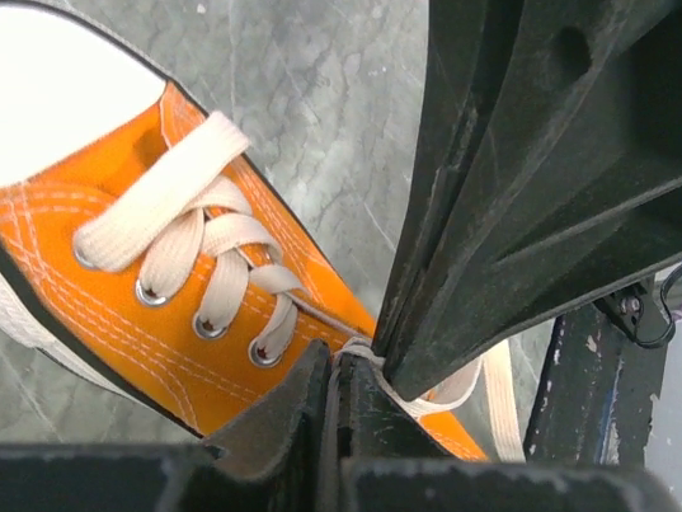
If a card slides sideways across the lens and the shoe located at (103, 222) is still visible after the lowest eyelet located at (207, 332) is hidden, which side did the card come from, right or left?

right

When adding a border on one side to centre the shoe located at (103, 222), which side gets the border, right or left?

left

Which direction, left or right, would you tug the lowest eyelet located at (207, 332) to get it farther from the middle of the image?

left

